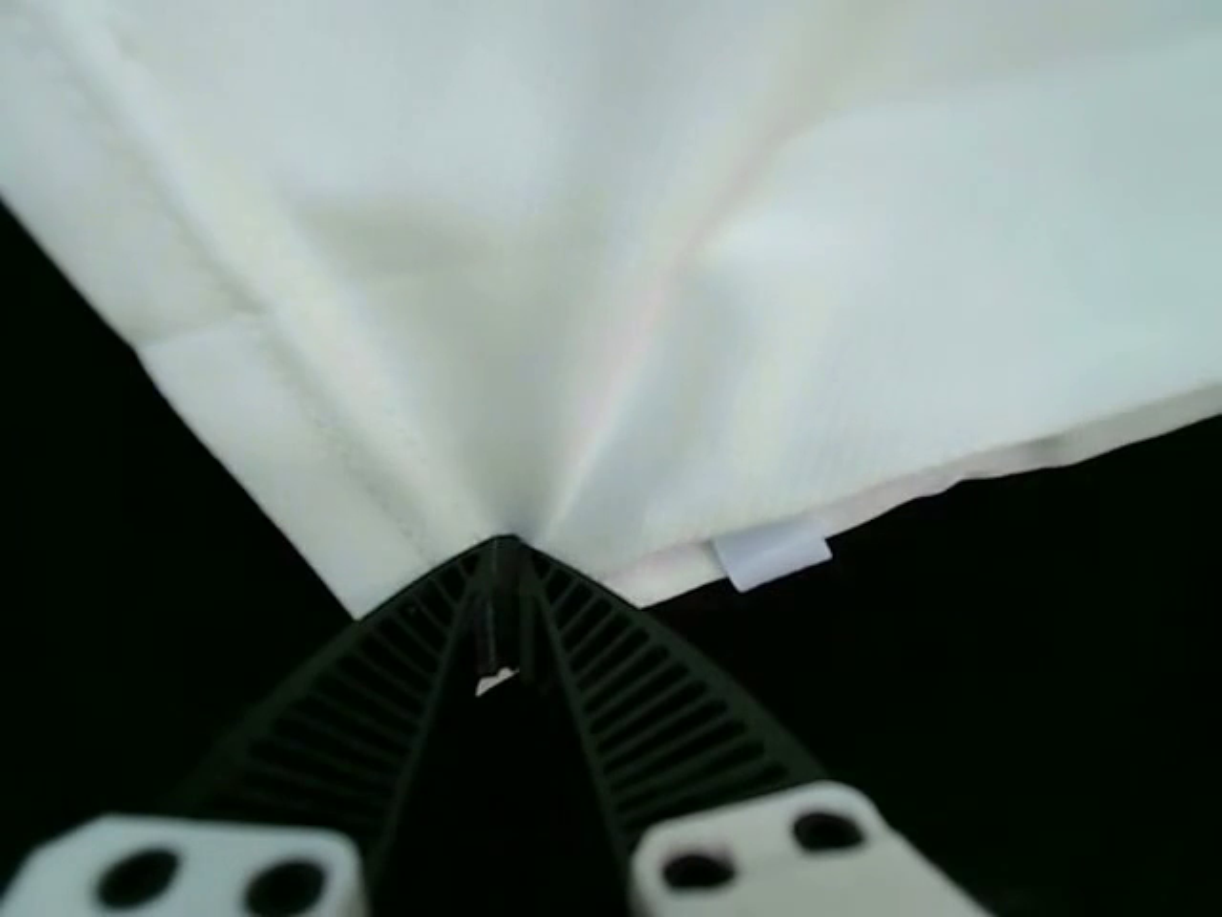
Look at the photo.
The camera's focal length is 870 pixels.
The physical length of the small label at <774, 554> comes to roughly 1.9 cm.
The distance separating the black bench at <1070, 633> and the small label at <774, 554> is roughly 6.0 cm.
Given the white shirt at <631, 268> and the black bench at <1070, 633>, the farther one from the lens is the black bench.
